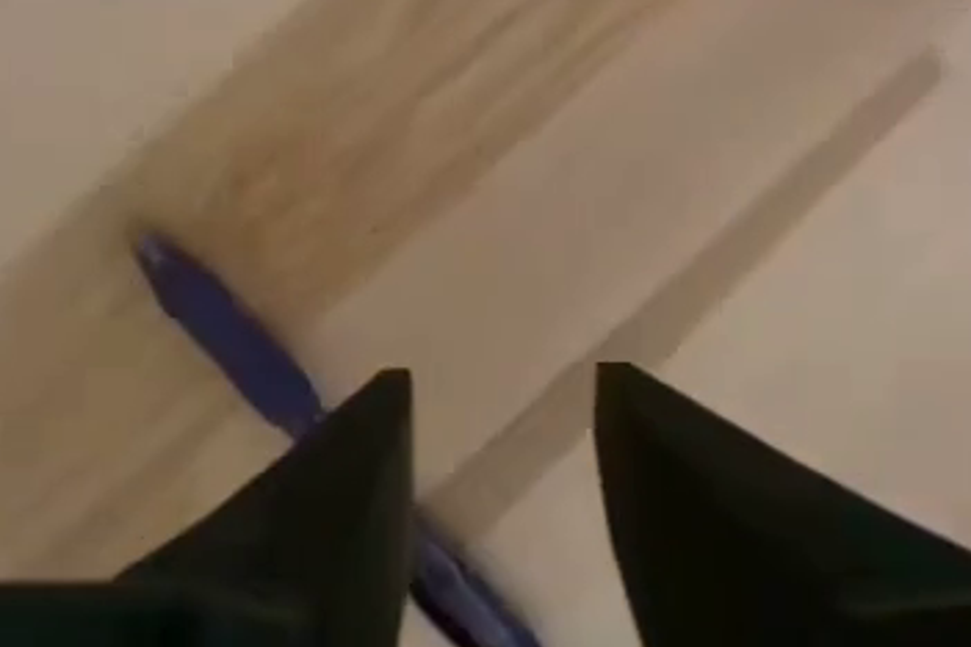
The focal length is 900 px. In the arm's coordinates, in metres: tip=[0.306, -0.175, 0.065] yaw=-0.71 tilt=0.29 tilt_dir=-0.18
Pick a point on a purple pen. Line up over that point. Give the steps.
Purple pen: at (239, 344)
Spot straight below the gripper: (386, 280)
Gap right in the picture ≈ -0.028 m
Gap up in the picture ≈ -0.008 m
Picture right, in the arm's axes = (cos(yaw), sin(yaw)) = (cos(-0.71), sin(-0.71)) = (0.758, -0.652)
Picture up, in the arm's axes = (-sin(yaw), cos(yaw)) = (0.652, 0.758)
Move = gap right * picture right + gap up * picture up = -0.028 * (0.758, -0.652) + (-0.008) * (0.652, 0.758) = (-0.026, 0.012) m
Target = tip + move = (0.306, -0.175) + (-0.026, 0.012) = (0.280, -0.163) m
Length of the move = sqrt((-0.026)^2 + 0.012^2) = 0.029 m
Lined up to begin with (within 0.02 m)? 0.029 >= 0.02, so no
